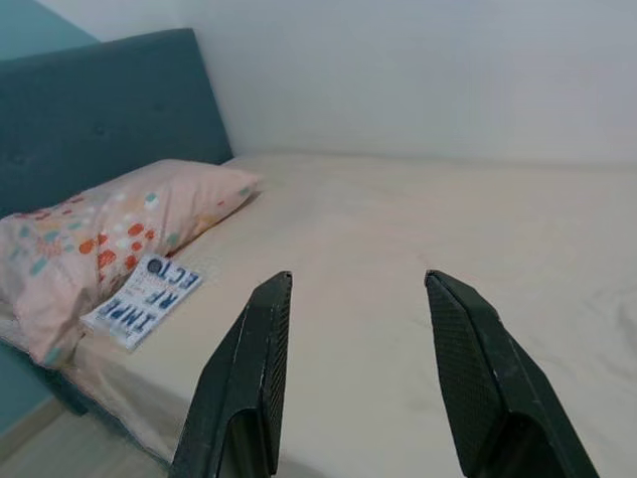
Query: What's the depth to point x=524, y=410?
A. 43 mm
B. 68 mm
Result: B
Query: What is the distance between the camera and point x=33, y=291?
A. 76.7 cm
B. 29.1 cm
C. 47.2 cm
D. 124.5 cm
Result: A
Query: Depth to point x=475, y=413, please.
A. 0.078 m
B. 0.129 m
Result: A
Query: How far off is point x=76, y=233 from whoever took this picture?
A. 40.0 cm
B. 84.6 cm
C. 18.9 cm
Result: B
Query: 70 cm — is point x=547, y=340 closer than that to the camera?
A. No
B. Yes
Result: B
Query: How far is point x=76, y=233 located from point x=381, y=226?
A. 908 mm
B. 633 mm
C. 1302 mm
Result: B
